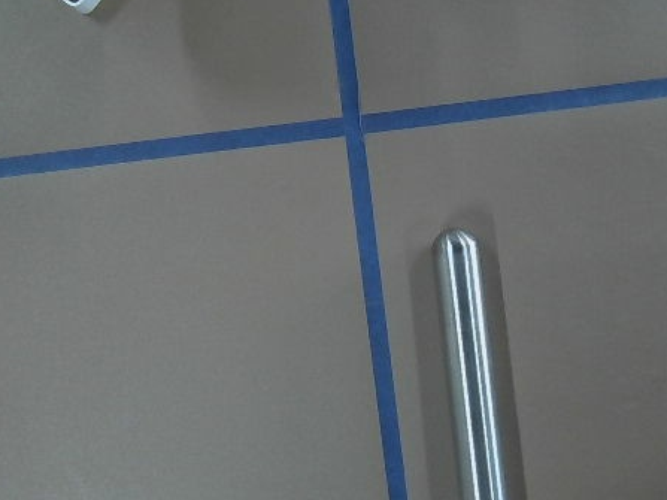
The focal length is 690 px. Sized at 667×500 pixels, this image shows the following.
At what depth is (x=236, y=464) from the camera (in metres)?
0.37

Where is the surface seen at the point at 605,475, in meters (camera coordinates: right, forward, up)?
(0.144, 0.362, -0.120)

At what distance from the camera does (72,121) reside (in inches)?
14.31

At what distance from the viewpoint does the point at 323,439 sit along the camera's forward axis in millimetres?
367

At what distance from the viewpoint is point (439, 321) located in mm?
360

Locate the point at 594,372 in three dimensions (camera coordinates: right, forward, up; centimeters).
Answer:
(13.8, 35.9, -6.5)

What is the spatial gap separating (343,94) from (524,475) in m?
0.22

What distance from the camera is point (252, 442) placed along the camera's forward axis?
368mm

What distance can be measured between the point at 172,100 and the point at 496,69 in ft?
0.55

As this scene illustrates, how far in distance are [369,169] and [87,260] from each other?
0.504 feet

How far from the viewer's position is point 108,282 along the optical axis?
36.7 cm

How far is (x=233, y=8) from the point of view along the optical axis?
35.7cm

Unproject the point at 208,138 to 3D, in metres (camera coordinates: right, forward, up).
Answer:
(-0.064, 0.361, 0.058)

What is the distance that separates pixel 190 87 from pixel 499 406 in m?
0.23

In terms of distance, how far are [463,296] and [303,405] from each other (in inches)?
4.00

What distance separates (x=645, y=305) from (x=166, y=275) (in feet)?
0.82

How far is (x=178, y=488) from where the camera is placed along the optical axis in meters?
0.37

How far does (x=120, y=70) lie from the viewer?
361 millimetres
